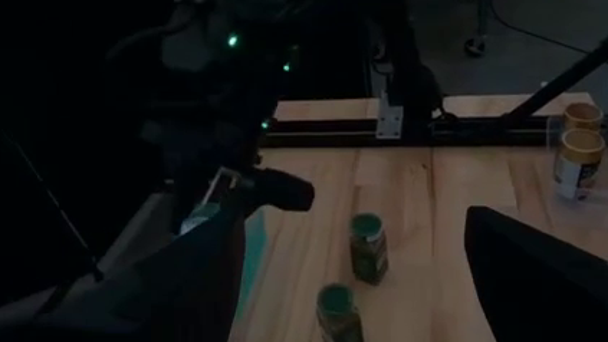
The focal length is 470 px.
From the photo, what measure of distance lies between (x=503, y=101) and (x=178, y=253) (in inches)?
40.58

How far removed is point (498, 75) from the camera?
268.4cm

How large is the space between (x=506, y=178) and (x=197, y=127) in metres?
0.617

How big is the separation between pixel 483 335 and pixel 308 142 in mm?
521

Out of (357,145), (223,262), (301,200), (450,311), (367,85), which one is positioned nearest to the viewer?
(223,262)

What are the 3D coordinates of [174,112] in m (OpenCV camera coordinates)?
(-0.115, -0.052, 0.417)

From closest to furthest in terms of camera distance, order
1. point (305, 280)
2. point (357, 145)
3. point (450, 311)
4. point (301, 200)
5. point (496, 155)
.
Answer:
point (301, 200) < point (450, 311) < point (305, 280) < point (496, 155) < point (357, 145)

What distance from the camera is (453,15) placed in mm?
3359

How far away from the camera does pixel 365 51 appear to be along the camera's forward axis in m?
1.595

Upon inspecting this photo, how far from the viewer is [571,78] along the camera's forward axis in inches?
30.88

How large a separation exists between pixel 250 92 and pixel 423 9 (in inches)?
135.09

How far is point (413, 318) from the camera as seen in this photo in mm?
646

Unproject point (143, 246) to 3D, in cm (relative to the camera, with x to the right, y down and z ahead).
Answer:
(-71.0, 33.1, 208.5)

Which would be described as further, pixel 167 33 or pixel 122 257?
pixel 122 257

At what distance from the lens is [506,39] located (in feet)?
9.761

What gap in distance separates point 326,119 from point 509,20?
268.5 centimetres

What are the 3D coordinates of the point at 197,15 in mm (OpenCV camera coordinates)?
(-84, -124, 366)

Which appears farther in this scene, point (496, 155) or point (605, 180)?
point (496, 155)

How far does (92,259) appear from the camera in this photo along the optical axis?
1.933 meters

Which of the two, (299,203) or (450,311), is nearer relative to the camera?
(299,203)

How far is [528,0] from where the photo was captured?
3.340 metres

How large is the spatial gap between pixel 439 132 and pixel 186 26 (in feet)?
2.181

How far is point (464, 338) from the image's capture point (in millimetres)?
612
